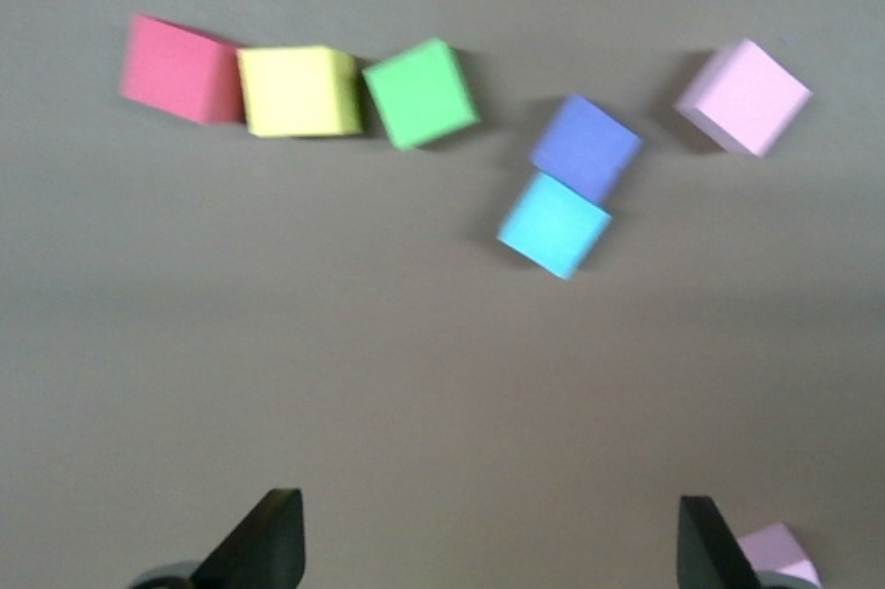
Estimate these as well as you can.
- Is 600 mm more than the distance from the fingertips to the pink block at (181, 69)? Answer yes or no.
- Yes
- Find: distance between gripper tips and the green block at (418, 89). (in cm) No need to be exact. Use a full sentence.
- Measured at the fingertips, my distance to the green block at (418, 89) is 36 cm.
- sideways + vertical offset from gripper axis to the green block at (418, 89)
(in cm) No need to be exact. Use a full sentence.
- To center the green block at (418, 89) on the tool axis, the gripper moves 7 cm left and 18 cm up.
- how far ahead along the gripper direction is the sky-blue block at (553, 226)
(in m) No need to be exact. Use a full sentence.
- Ignoring sideways offset, the sky-blue block at (553, 226) is ahead of the fingertips along the approach axis by 0.33 m.
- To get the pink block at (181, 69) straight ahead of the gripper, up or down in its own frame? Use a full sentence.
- In gripper coordinates, pointing straight at the pink block at (181, 69) requires the gripper to move up.
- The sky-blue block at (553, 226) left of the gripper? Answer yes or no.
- No
